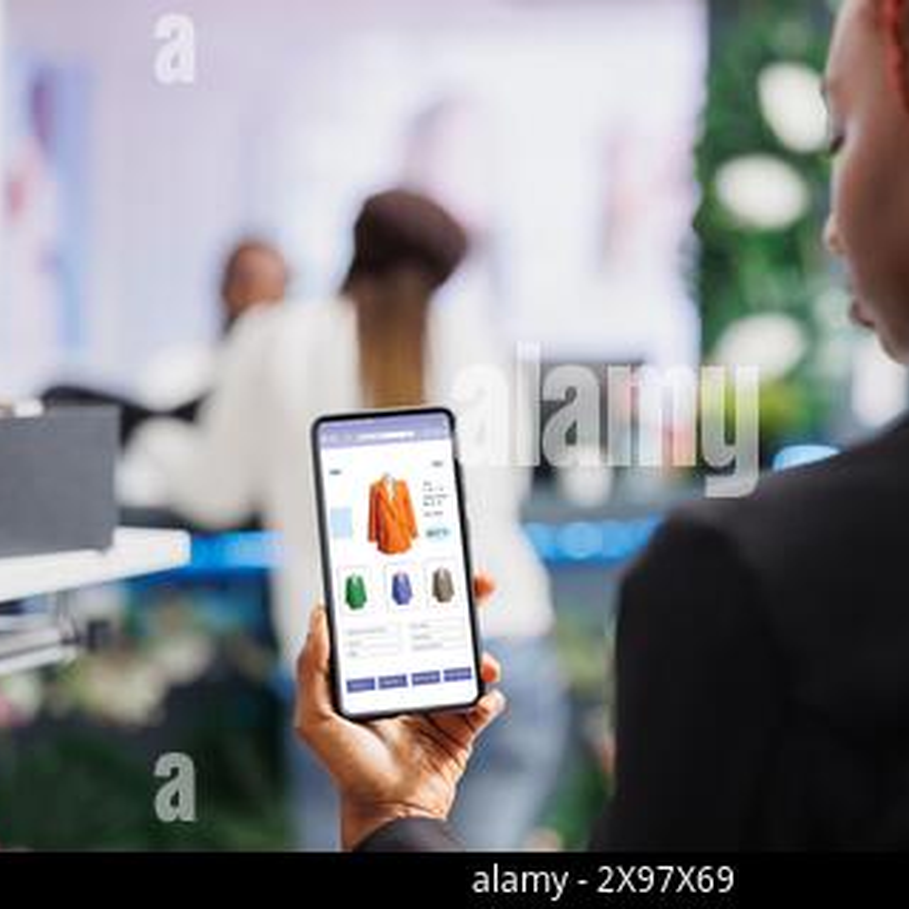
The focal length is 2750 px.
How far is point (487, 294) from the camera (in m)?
5.79
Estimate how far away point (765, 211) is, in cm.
573.5
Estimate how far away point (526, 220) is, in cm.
583.1
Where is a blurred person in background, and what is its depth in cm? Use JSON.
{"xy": [276, 481], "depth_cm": 470.0}
